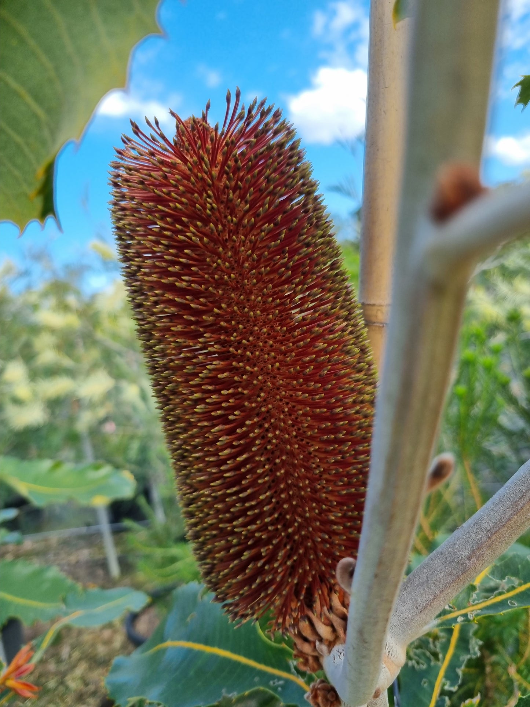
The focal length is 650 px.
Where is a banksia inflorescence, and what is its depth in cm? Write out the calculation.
Location: (251, 358)
Endpoints: (204, 112), (310, 668)
Size in pixels = sqrt((310 - 204)^2 + (668 - 112)^2) = 566 px
Physical size: about 17.9 cm
Depth = focal length * physical size / size in pixels = 650 * 17.9 / 566 = 20.6 cm
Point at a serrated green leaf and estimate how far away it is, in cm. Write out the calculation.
Location: (92, 611)
Endpoints: (35, 642), (143, 592)
Size in pixels = sqrt((143 - 35)^2 + (642 - 592)^2) = 119 px
Physical size: about 6.7 cm
Depth = focal length * physical size / size in pixels = 650 * 6.7 / 119 = 36.6 cm
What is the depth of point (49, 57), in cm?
14.9
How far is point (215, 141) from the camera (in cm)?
20.8
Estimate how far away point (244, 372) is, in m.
0.204
